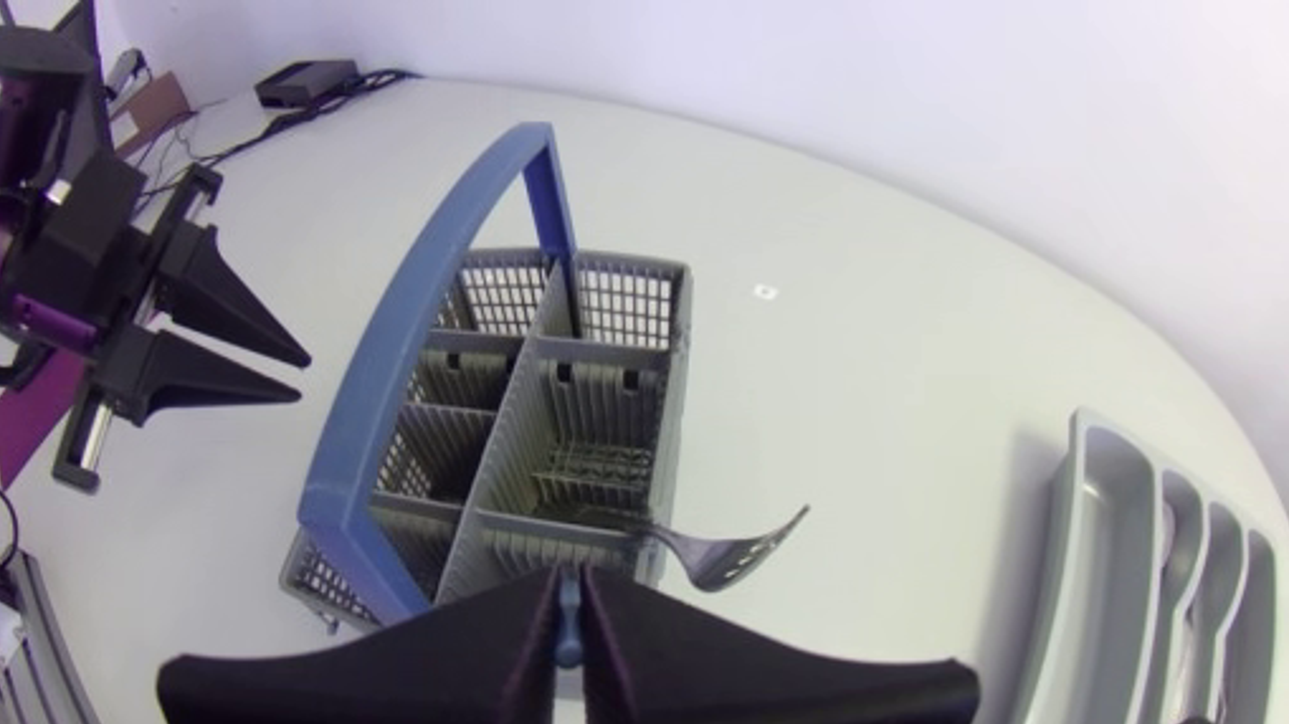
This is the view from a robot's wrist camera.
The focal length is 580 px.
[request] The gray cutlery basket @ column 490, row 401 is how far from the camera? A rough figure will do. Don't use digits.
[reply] Thirty-three centimetres
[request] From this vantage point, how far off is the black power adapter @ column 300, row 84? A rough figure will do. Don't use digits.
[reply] Eighty-three centimetres
